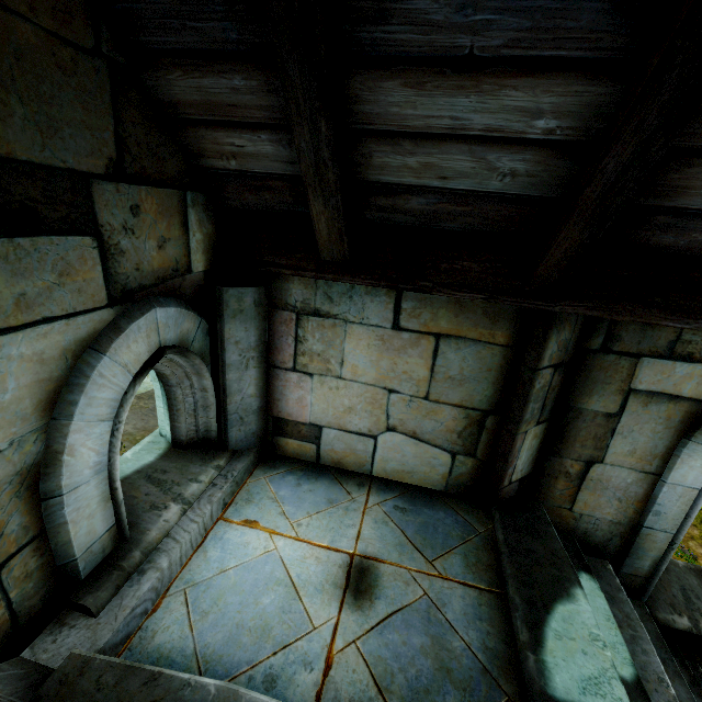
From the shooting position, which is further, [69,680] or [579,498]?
[579,498]

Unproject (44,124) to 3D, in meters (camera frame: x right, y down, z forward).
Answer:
(-1.06, -0.78, 1.22)

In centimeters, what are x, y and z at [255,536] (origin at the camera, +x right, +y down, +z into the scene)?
(-59, 113, 214)

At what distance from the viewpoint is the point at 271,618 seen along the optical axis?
1729 mm

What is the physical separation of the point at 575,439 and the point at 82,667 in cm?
296

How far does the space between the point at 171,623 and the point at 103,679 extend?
0.43 m

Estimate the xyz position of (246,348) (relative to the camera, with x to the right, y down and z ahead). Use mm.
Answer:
(-710, -19, 2379)

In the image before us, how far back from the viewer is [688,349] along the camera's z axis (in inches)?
87.2

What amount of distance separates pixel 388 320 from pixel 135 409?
2663cm

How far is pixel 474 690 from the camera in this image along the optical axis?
153 cm

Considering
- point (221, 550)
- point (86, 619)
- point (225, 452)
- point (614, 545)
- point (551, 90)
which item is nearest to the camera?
point (551, 90)

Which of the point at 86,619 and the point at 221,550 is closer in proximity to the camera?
the point at 86,619

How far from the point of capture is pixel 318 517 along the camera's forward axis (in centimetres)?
233

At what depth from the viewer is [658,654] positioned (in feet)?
7.93

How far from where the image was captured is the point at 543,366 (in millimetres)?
2178

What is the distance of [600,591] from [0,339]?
338 centimetres

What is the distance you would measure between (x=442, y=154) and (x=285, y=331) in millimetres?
1479

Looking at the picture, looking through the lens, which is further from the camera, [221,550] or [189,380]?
[189,380]

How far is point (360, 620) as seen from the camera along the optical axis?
5.76ft

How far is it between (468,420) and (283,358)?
1.38 metres

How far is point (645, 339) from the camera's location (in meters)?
2.25

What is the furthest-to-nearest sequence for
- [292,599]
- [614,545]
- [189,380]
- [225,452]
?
[614,545] > [225,452] > [189,380] > [292,599]

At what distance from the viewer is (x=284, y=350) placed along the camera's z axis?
2.55m
